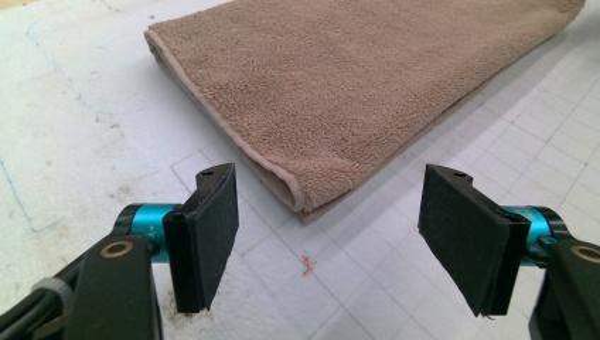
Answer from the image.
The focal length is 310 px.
The range from the camera to the surface at (452, 148) is 19.6 cm.
The surface at (510, 240) appears at a camera distance of 6.7 cm.
Of the surface at (60, 58) and the surface at (446, 285), the lower depth value goes to the surface at (446, 285).
